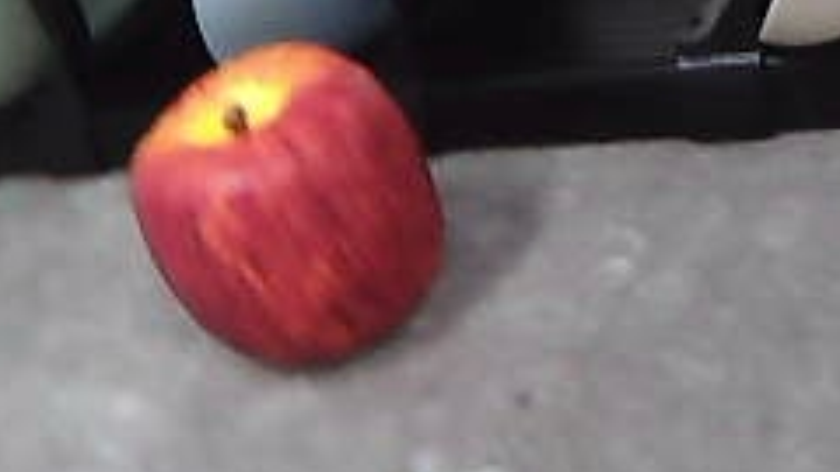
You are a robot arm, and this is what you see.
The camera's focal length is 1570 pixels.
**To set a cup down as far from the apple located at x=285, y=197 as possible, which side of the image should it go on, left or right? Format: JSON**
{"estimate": "right"}

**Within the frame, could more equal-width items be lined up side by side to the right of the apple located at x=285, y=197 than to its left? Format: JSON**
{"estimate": "yes"}

